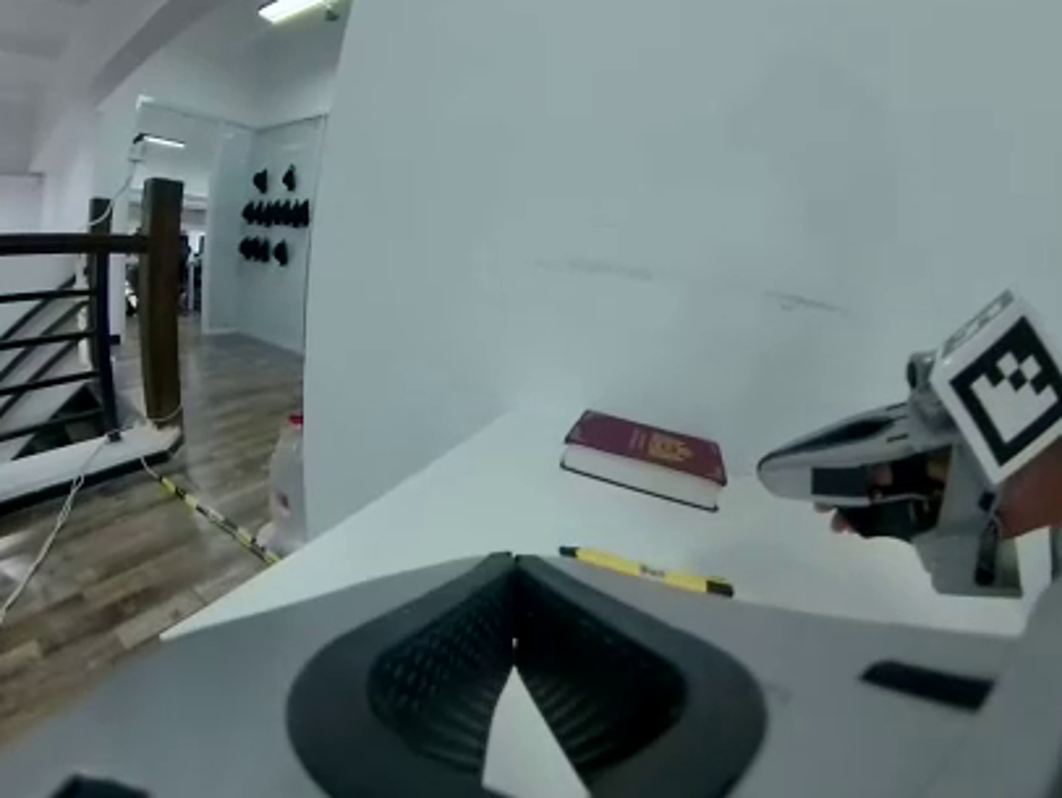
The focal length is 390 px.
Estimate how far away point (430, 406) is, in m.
0.81
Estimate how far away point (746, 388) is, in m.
0.58
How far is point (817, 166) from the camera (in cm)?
48.7
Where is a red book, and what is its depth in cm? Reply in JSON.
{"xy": [673, 467], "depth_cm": 49.4}
